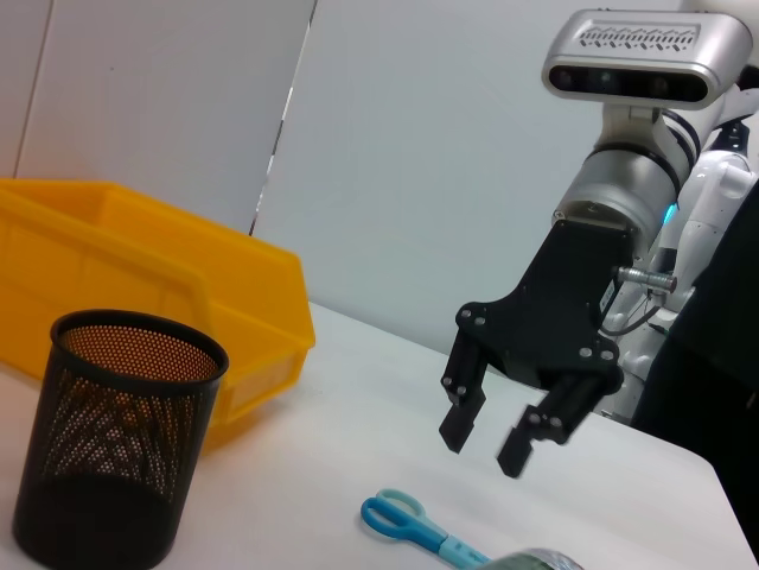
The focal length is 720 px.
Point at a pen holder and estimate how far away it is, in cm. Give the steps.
Pixel: (113, 451)
Edge pixels: (32, 428), (196, 461)
Span in the image = √((196 − 32)² + (461 − 428)²) = 167 px
Actual span ≈ 7.6 cm
Depth = focal length × actual span / span in the image = 720 × 7.6 / 167 = 32.8 cm
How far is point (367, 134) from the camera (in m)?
0.87
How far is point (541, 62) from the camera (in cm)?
81.0
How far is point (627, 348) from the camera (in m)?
2.10
